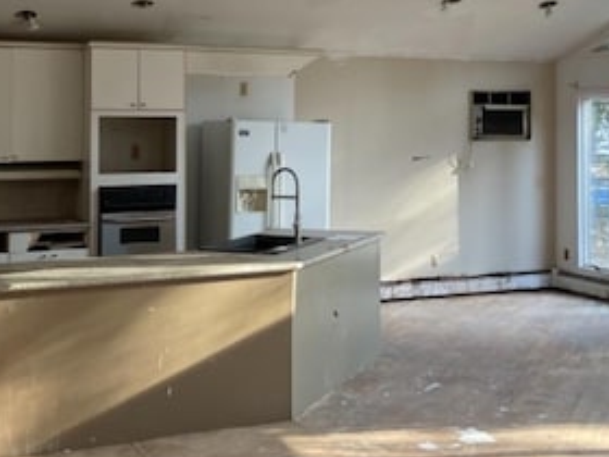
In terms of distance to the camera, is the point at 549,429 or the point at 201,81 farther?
the point at 201,81

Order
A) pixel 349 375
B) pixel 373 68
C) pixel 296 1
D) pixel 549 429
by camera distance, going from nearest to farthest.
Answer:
pixel 549 429
pixel 349 375
pixel 296 1
pixel 373 68

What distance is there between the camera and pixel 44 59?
22.2ft

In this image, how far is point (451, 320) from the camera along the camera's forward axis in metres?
7.46

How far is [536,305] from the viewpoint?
8102mm

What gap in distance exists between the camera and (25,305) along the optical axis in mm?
4387

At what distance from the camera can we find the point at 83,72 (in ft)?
22.5

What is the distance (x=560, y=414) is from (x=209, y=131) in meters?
3.53

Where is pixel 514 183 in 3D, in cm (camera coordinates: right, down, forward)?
(197, -42, 875)

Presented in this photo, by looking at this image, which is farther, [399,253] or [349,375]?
[399,253]

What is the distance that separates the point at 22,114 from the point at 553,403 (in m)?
4.09

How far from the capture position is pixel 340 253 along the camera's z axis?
17.9 feet

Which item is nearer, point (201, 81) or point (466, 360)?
point (466, 360)

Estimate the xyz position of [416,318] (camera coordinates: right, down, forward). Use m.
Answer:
(0.89, 0.70, 7.53)

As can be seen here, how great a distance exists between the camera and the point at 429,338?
22.5 feet

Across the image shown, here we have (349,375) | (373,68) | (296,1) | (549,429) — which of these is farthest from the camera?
(373,68)

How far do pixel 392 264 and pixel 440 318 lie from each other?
95cm

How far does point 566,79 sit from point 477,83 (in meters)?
0.86

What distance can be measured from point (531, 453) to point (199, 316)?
1.72 meters

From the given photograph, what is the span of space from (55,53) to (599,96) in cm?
473

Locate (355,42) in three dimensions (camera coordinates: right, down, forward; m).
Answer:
(0.43, -1.57, 7.80)

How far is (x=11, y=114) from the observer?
6.73 metres

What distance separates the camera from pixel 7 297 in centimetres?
435
